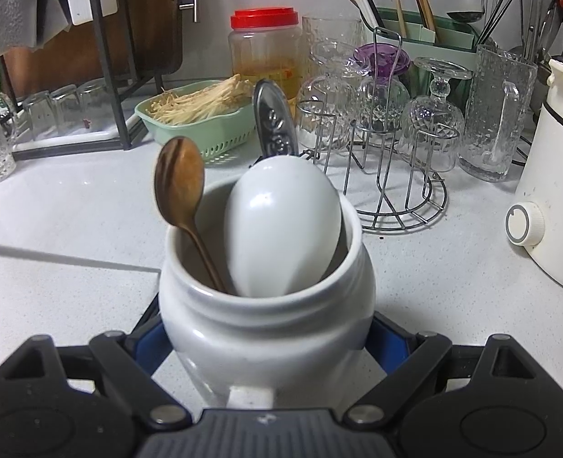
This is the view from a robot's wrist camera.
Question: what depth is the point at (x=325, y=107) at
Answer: The depth is 12.3 inches.

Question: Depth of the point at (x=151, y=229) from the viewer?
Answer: Approximately 11.7 inches.

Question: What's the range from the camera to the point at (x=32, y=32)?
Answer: 12.4 inches or so.

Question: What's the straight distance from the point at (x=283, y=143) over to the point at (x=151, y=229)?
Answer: Roughly 8.5 inches in a straight line.

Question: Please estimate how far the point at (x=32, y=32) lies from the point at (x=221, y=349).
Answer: approx 20.0 inches

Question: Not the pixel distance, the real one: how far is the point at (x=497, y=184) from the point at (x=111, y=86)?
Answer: My estimate is 19.5 inches.

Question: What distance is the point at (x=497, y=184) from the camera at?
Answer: 13.7 inches.

